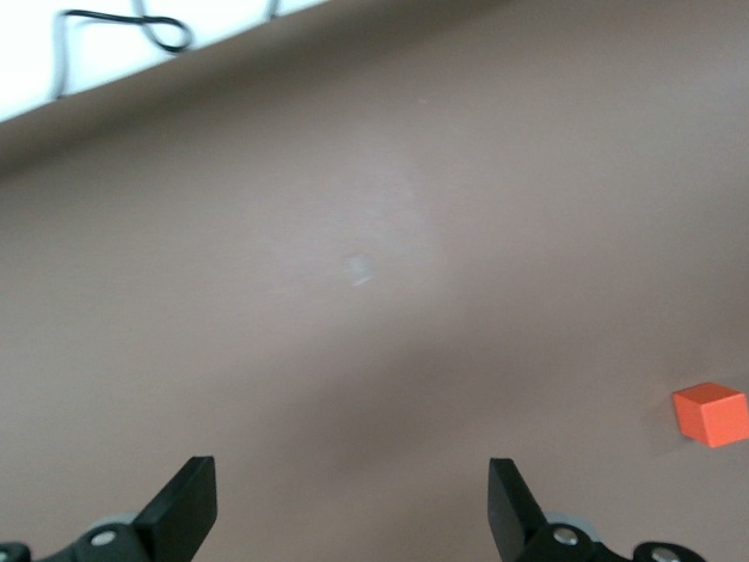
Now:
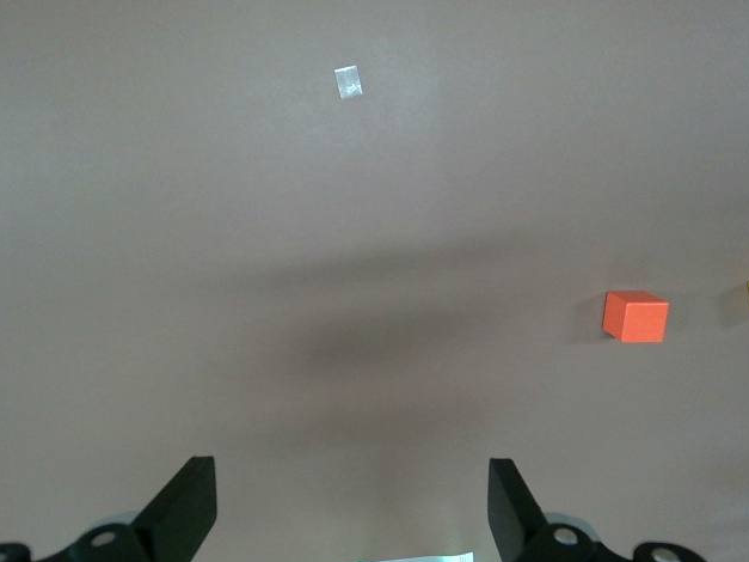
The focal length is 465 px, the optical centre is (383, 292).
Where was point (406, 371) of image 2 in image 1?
[492, 537]
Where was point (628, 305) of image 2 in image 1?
[703, 407]
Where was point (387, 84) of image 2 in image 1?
[394, 262]
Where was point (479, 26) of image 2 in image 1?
[465, 189]
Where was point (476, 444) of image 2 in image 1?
out of view
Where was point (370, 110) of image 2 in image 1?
[385, 290]
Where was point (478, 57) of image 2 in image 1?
[472, 215]
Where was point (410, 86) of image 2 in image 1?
[416, 258]
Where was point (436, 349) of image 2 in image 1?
hidden
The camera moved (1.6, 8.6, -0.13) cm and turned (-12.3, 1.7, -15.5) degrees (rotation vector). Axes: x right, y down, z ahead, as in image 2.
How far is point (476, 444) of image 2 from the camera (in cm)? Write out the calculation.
Match in image 1: out of view, so can't triangulate
Depth ~ 61.7 cm
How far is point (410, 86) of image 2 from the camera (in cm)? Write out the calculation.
Match in image 1: (416, 258)
Lens distortion: small
With the camera's turn undone = (416, 258) rotated by (12.3, -1.7, 15.5) degrees = (425, 165)
Disparity in y = 165 - 86 = 79 px
Pixels from centre = 165 - 292 = -127 px
Depth = (focal length * move down - pixels from centre * move ahead) / disparity = (465 * 8.6 - (-127) * (-0.13)) / 79 = (3999 - 16.51) / 79 = 3982.49 / 79 = 50.4 cm
